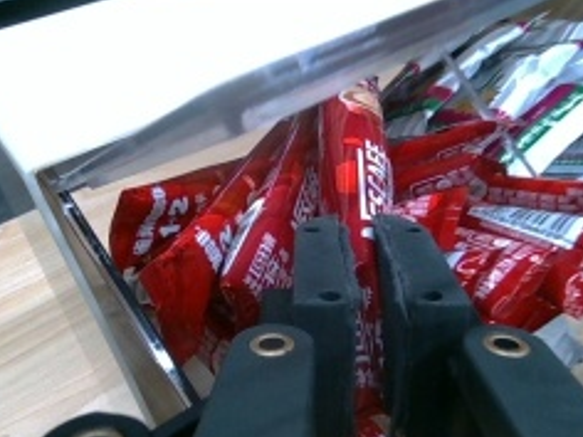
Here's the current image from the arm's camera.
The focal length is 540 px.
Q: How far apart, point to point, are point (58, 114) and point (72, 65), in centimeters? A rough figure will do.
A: about 2 centimeters
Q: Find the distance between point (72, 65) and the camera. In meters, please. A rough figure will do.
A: about 0.14 meters
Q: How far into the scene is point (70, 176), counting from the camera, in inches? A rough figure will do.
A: about 5 inches
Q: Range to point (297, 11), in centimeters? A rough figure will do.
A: about 16 centimeters
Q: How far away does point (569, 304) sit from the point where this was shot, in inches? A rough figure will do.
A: about 5 inches
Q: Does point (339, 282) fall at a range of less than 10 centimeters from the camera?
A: yes
